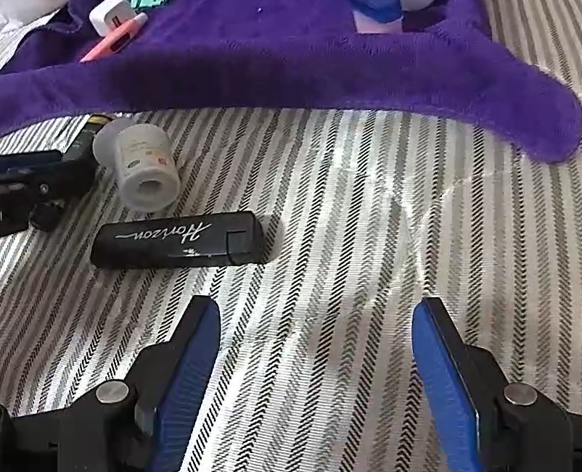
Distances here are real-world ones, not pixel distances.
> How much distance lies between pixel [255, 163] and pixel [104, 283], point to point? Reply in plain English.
Estimated: 8.7 centimeters.
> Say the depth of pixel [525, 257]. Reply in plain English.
Looks like 14.0 centimeters.
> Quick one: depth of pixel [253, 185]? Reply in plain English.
Its depth is about 19.1 centimeters.
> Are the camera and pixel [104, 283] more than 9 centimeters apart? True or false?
True.
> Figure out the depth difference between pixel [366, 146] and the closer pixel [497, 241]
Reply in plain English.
Pixel [366, 146] sits 3.6 centimeters further back.
